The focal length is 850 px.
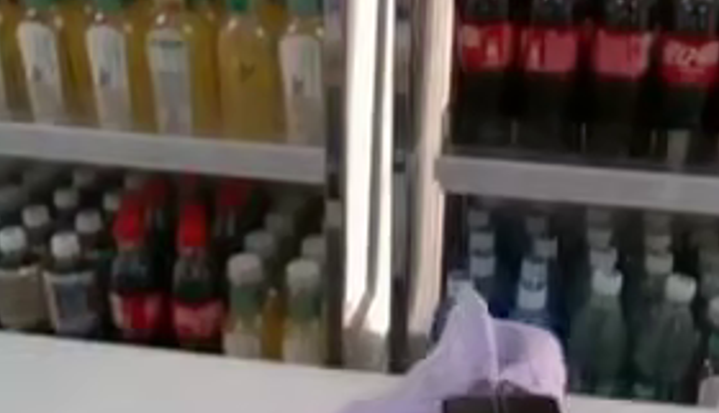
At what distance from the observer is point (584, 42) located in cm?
85.9

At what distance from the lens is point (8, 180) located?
4.150 ft

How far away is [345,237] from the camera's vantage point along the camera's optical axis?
2.718ft

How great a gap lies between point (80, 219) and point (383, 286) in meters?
0.446

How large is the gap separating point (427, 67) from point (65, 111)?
1.365ft

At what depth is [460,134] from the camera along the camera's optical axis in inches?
35.90

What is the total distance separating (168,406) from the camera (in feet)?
1.246

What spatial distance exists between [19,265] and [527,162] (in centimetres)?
62.3

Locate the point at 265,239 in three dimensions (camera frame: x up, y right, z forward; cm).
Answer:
(-4.2, -11.1, 106.9)

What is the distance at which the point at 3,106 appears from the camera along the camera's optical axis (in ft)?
3.306

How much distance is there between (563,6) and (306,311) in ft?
1.471

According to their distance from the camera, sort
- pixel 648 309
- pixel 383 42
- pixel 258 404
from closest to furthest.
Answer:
1. pixel 258 404
2. pixel 383 42
3. pixel 648 309

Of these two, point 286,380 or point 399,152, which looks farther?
point 399,152

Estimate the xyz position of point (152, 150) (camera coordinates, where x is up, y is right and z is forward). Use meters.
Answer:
(0.060, -0.219, 0.958)

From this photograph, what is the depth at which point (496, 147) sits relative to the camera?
0.907 m

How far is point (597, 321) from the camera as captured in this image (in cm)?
92.6

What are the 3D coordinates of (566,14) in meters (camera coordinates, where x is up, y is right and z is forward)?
(0.195, 0.210, 0.843)

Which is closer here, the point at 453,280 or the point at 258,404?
the point at 258,404

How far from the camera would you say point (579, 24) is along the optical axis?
2.800 ft

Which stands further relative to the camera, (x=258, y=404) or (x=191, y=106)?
(x=191, y=106)

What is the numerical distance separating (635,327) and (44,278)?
0.698 metres

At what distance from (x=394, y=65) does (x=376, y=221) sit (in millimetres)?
152

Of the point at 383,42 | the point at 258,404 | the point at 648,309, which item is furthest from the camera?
the point at 648,309
